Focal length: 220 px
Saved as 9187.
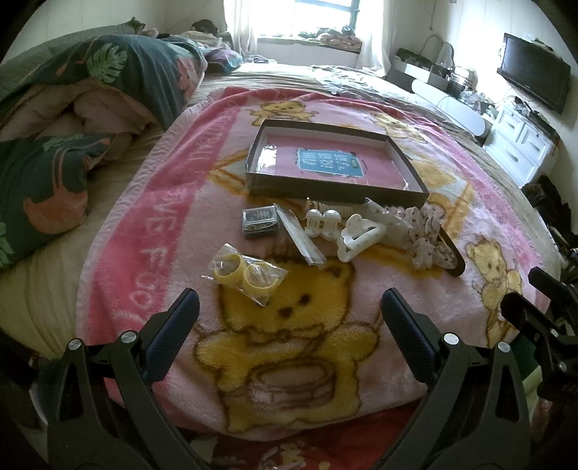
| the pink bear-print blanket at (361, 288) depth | 9 inches |
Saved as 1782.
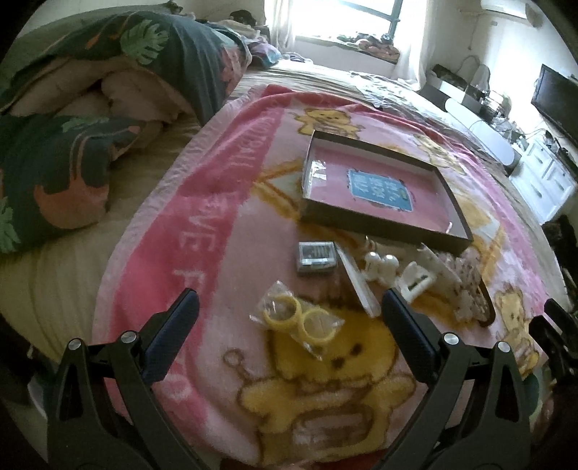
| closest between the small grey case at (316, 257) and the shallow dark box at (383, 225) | the small grey case |
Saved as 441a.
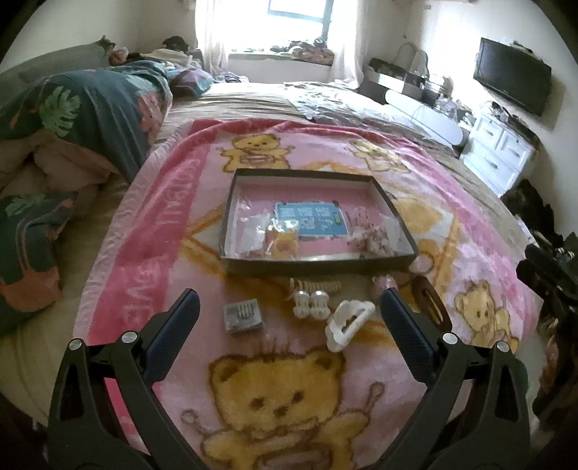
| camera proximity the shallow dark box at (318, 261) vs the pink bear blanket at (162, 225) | the shallow dark box |
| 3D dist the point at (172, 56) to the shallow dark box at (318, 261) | 93 inches |
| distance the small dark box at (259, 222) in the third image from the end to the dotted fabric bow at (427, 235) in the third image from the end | 9 inches |
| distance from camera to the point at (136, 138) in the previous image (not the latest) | 13 inches |
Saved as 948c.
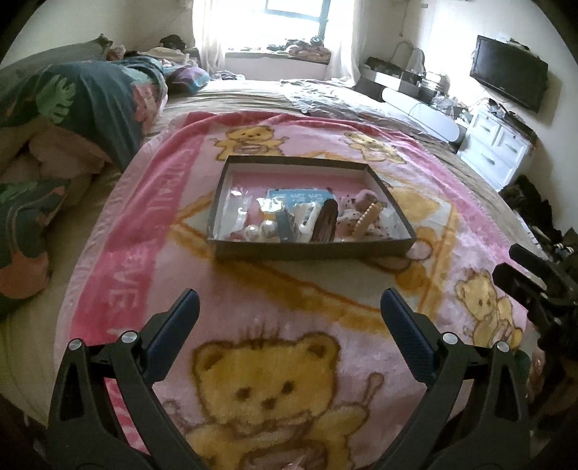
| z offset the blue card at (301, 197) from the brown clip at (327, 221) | 2 inches |
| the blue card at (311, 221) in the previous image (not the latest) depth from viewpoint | 15 inches |
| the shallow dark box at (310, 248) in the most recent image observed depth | 11 inches |
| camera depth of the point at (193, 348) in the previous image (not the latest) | 8 inches |
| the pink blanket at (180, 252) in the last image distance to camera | 11 inches |
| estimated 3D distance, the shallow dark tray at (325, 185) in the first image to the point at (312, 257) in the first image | 5 inches |
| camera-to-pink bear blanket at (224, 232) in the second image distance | 11 inches |
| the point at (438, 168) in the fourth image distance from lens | 24 inches |
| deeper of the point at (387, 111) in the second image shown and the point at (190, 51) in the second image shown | the point at (387, 111) in the second image shown |
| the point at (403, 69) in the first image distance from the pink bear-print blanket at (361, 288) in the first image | 115 inches |
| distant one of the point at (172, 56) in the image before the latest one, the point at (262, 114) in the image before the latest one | the point at (172, 56) in the image before the latest one |
